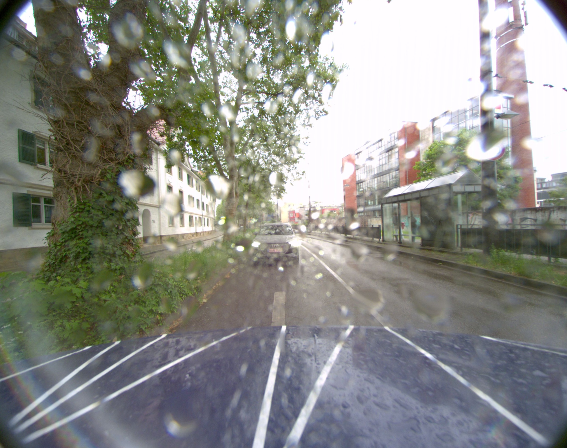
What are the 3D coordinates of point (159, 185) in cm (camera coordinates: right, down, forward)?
(-1256, -411, 1999)

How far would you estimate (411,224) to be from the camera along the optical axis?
10556 millimetres

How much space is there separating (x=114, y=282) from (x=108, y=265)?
0.93ft

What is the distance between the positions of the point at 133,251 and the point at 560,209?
19155mm

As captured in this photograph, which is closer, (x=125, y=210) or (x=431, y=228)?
(x=125, y=210)

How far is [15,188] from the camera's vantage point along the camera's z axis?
883cm

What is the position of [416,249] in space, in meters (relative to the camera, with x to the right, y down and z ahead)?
(6.06, 1.08, 9.16)

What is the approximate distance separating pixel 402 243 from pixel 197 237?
2868 cm

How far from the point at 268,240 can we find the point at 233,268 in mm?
1633

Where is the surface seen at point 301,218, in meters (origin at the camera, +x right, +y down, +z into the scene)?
(6.46, -2.81, 76.00)

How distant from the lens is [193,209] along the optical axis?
30.4m

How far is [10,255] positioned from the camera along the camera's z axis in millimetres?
8605

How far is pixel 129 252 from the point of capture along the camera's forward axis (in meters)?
3.43

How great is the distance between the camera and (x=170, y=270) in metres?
6.60

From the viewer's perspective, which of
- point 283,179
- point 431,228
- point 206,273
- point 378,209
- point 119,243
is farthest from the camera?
point 378,209

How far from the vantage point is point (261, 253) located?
23.9 ft

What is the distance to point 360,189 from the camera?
170ft

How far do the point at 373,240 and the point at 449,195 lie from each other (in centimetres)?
552

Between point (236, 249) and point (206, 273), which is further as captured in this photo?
point (236, 249)

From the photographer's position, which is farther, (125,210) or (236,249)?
(236,249)

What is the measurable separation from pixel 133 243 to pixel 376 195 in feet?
140

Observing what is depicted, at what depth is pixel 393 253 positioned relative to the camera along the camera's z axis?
372 inches

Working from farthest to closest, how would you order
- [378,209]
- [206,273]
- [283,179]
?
[378,209] → [283,179] → [206,273]
